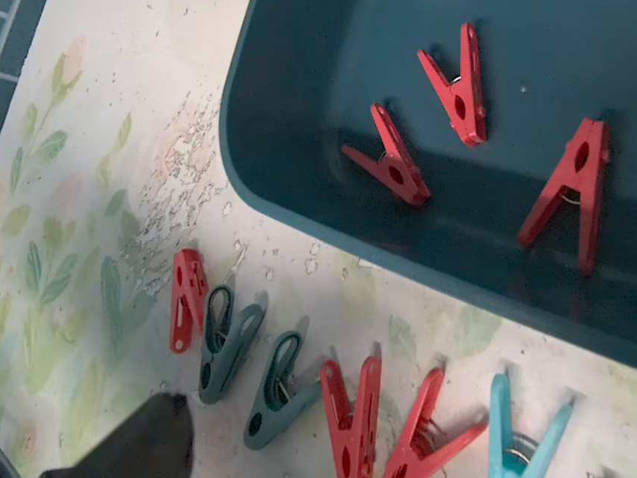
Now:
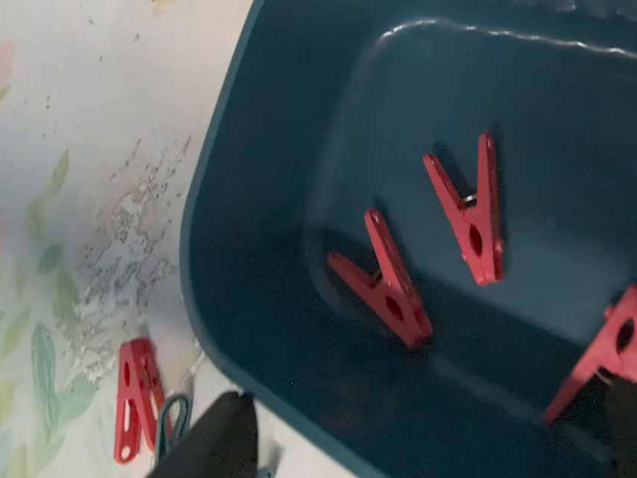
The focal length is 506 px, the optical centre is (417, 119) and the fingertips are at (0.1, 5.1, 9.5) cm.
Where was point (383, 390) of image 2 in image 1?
[392, 243]
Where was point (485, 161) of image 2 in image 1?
[466, 45]
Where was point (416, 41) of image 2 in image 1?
out of view
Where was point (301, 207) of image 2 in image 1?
[320, 115]
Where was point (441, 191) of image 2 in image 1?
[432, 75]
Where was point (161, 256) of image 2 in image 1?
[208, 182]
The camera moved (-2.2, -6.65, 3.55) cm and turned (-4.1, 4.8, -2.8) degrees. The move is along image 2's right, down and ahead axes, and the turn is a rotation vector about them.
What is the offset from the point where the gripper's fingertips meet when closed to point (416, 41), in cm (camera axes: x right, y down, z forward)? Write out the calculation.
Match in image 1: out of view, so can't triangulate
Estimated depth ≈ 24.3 cm
Right of the camera ≈ -0.1 cm
Down from the camera ≈ -3.5 cm
From the fingertips = (right, down, depth) - fingertips = (-0.1, -3.5, 24.3) - (0.1, 5.1, 9.5) = (-0.2, -8.6, 14.8) cm
Between the fingers? no
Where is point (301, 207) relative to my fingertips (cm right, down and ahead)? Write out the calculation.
Match in image 1: (320, 115)
Lens distortion: small
Corrected for the turn = (320, 115) rotated by (4.1, -4.8, 2.8) degrees = (276, 72)
Disparity in y = 72 - 207 = -135 px
Pixels from centre = 72 - 119 = -47 px
Depth = (focal length · move down - pixels from centre · move ahead) / disparity = (506 · (-6.65) - (-47) · 3.55) / (-135) = (-3364.9 - (-166.85)) / (-135) = -3198.05 / (-135) = 23.7 cm
Right of the camera ≈ -5.4 cm
Down from the camera ≈ 3.8 cm
From the fingertips = (right, down, depth) - fingertips = (-5.4, 3.8, 23.7) - (0.1, 5.1, 9.5) = (-5.5, -1.3, 14.2) cm
Between the fingers? no
